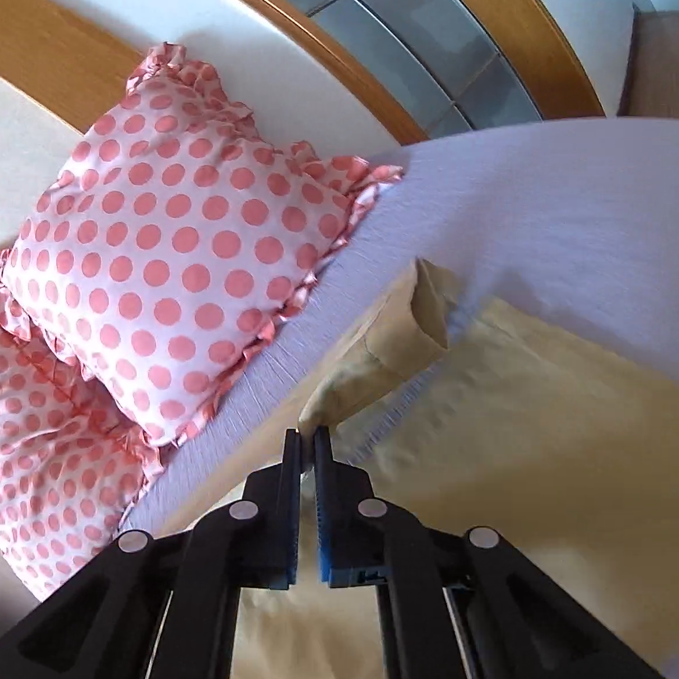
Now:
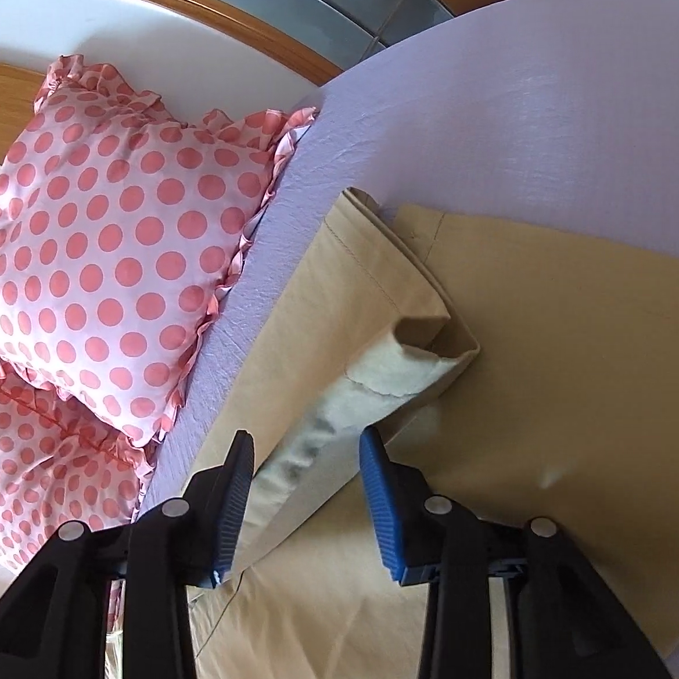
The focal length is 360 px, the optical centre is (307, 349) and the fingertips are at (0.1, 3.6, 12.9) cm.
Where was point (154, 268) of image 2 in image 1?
[222, 281]
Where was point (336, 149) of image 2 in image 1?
[421, 217]
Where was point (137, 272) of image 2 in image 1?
[205, 280]
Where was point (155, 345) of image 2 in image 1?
[203, 355]
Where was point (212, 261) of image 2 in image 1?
[278, 290]
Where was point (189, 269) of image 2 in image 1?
[255, 291]
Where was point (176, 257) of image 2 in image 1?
[246, 276]
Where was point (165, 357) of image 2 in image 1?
[209, 368]
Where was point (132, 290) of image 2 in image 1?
[195, 297]
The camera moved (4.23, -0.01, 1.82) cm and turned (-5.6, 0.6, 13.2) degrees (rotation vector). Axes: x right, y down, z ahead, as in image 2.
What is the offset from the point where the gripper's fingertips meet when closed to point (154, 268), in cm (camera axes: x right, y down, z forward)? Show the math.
Same point in image 1: (222, 281)
Lens distortion: too large to triangulate
Depth by eye ~ 31.5 cm
Right of the camera ~ -14.6 cm
Down from the camera ~ -7.8 cm
From the fingertips = (right, down, depth) - fingertips = (-14.6, -7.8, 31.5) - (0.1, 3.6, 12.9) = (-14.7, -11.4, 18.6) cm
Between the fingers? no
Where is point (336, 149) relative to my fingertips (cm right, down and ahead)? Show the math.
Same point in image 1: (421, 217)
Lens distortion: too large to triangulate
Depth by eye ~ 26.1 cm
Right of the camera ~ 2.4 cm
Down from the camera ~ -16.4 cm
From the fingertips = (right, down, depth) - fingertips = (2.4, -16.4, 26.1) - (0.1, 3.6, 12.9) = (2.3, -20.0, 13.2) cm
Between the fingers? no
